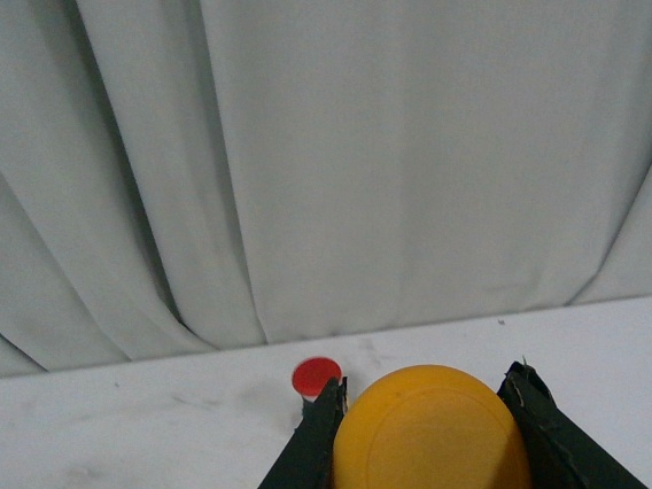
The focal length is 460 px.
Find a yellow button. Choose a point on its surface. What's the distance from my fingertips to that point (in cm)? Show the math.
Where the fingertips would meet: at (404, 383), depth ≈ 10.0 cm
Yellow button: at (432, 475), depth ≈ 7.4 cm
Forward = object depth - fingertip depth = 7.4 - 10.0 = -2.6 cm
Right of the fingertips ≈ 0.2 cm
Down from the fingertips ≈ 0.9 cm
Straight-line distance = √(forward² + right² + down²) = √((-2.6)² + 0.2² + 0.9²) = 2.8 cm
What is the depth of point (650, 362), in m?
0.438
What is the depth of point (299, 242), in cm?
38.2
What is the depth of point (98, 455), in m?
0.391
